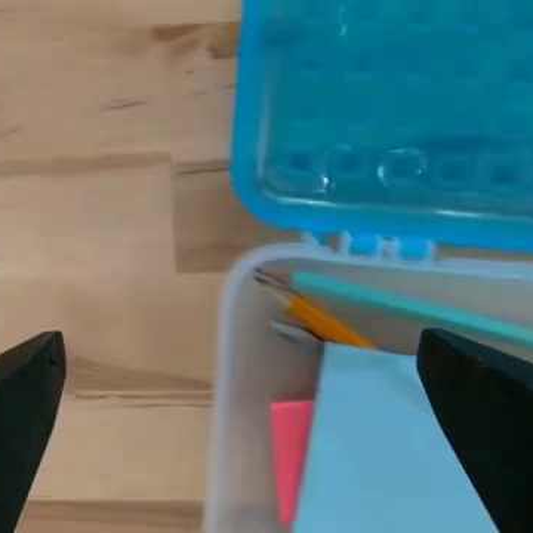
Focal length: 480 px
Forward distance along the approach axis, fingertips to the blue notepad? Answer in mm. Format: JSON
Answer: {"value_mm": 25}
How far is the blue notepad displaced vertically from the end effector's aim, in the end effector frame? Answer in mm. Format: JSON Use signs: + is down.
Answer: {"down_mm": 63}
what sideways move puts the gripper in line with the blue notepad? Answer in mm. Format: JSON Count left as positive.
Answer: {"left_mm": -49}
